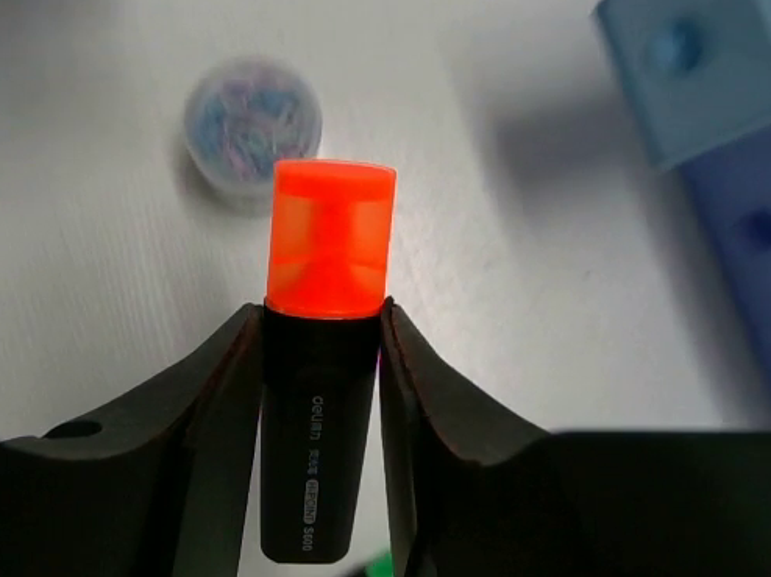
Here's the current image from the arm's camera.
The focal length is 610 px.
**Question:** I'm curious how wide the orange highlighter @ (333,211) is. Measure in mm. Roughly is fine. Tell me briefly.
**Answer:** About 19 mm across.

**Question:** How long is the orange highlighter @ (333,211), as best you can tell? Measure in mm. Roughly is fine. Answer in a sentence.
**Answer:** My estimate is 93 mm.

